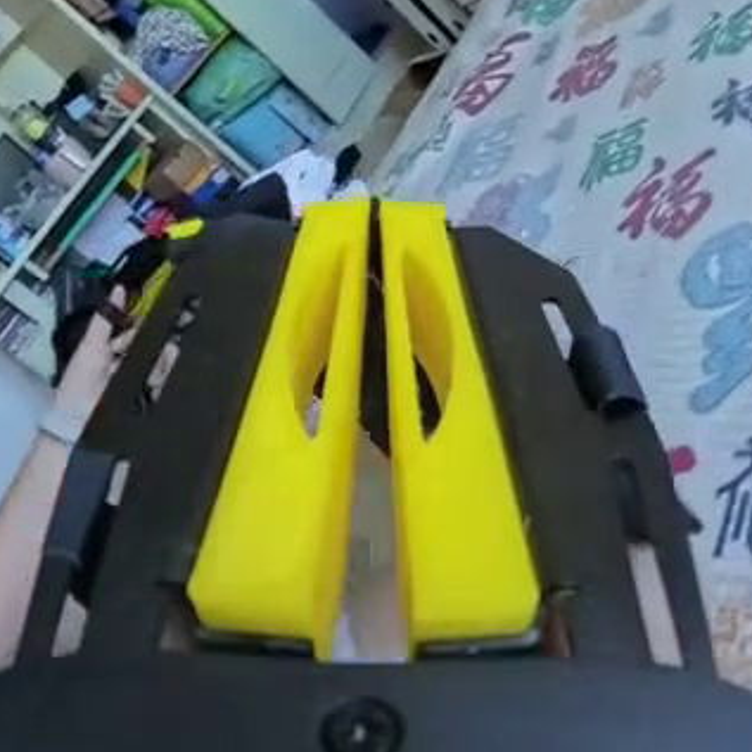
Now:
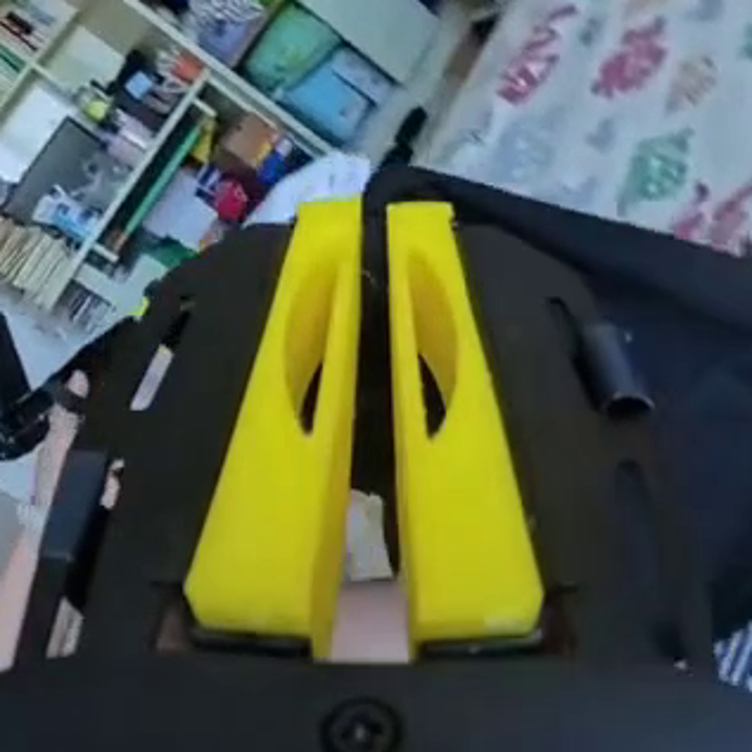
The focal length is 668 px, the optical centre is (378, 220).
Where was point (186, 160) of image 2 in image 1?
[120, 185]
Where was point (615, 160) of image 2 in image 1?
[576, 149]
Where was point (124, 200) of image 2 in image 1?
[58, 220]
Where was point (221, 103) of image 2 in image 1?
[160, 130]
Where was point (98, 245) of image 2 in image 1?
[29, 263]
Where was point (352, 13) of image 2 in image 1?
[294, 51]
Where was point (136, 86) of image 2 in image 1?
[76, 108]
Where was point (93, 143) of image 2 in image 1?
[29, 162]
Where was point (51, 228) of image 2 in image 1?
out of view
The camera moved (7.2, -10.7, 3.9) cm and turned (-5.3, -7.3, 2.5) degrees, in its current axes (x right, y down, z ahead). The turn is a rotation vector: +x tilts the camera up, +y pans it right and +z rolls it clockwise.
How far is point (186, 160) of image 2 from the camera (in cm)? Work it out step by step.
Match in image 1: (120, 185)
Lens distortion: too large to triangulate
Estimated depth ≈ 278.5 cm
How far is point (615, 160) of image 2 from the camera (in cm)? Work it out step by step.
Match in image 1: (576, 149)
Lens distortion: too large to triangulate
Estimated depth ≈ 74.0 cm
